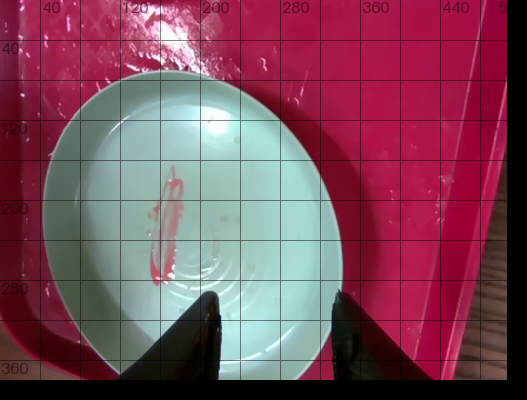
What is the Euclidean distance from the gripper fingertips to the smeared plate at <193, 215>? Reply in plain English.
The smeared plate at <193, 215> sits 12.7 cm from the gripper's fingertips.

